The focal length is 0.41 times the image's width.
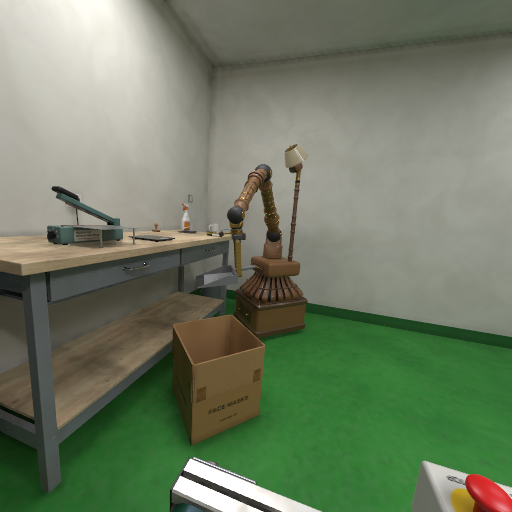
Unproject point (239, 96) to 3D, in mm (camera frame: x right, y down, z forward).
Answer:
(-192, -1861, 2666)

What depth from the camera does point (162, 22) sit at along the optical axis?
1907mm

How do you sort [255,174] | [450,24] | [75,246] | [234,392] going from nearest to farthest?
[75,246], [234,392], [255,174], [450,24]

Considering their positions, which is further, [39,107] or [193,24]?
[193,24]

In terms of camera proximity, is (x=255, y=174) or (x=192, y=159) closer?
(x=255, y=174)

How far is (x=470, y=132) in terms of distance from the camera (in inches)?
83.32

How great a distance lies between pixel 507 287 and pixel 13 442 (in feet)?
12.256

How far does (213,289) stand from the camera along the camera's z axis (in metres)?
2.635

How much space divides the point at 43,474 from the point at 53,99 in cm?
173.7

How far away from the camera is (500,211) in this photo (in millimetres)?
2132

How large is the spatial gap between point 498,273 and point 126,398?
128.71 inches

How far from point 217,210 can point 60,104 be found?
5.853 ft

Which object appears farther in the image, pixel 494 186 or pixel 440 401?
pixel 494 186

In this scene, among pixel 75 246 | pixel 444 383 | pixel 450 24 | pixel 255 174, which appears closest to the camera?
pixel 75 246

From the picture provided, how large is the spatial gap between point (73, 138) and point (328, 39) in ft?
7.796

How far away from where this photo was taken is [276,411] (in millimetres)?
1305

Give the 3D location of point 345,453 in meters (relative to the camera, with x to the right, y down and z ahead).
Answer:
(0.428, 0.946, 1.094)

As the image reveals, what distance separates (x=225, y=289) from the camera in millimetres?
2295

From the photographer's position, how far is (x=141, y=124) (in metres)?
1.822

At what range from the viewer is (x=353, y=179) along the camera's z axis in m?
2.444

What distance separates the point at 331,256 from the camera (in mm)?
2614

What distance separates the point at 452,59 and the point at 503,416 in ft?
9.409

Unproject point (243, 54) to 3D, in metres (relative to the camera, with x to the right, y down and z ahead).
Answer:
(-0.134, -2.163, 2.453)
